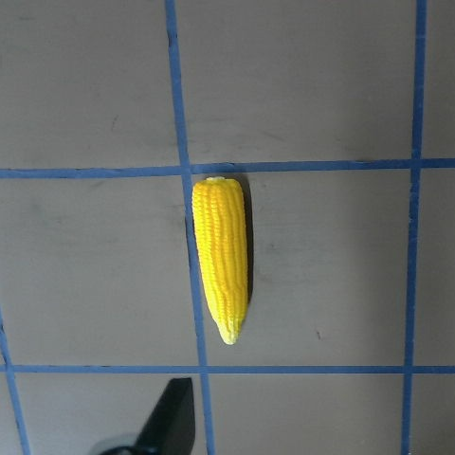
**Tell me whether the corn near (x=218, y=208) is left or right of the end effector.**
Left

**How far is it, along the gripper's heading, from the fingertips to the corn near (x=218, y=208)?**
About 26.9cm

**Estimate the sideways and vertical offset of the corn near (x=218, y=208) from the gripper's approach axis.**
8.1cm to the left; 5.0cm up

